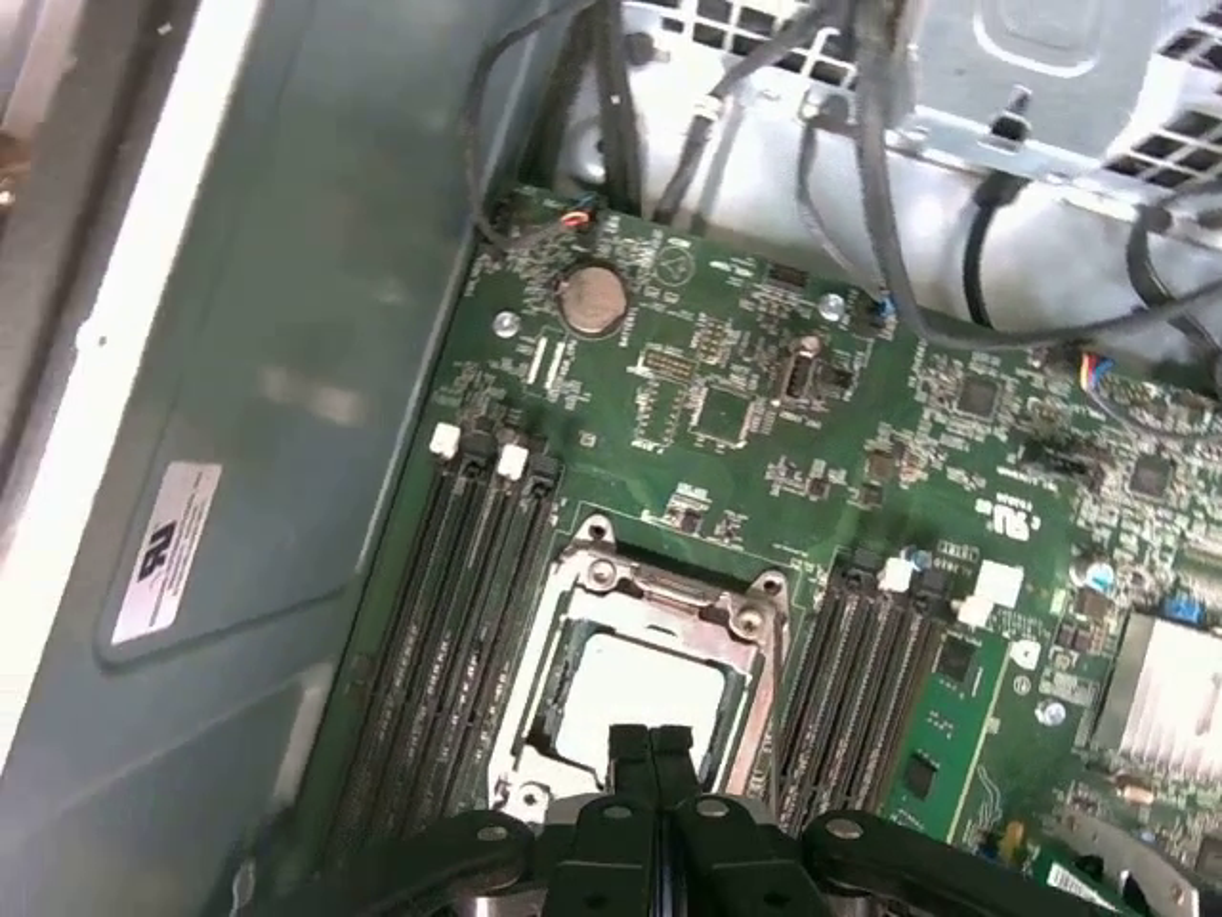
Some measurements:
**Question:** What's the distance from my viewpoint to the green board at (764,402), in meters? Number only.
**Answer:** 0.234

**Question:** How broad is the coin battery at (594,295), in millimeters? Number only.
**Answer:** 21

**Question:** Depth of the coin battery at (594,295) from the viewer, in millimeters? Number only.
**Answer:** 230

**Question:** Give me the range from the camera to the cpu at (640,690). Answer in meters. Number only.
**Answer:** 0.222

